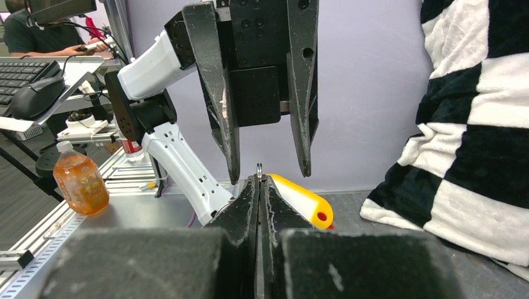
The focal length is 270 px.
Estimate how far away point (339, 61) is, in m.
0.662
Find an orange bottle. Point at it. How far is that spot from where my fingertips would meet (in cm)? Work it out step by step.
Where the fingertips would meet: at (260, 180), depth: about 15.0 cm
Orange bottle: at (76, 171), depth: about 66.5 cm
Forward = object depth - fingertip depth = 66.5 - 15.0 = 51.5 cm
Right of the fingertips: about -46.3 cm
Down from the fingertips: about 3.6 cm
Straight-line distance = sqrt(forward^2 + right^2 + down^2) = sqrt(51.5^2 + (-46.3)^2 + 3.6^2) = 69.3 cm
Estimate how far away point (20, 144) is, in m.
1.543
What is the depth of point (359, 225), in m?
0.622
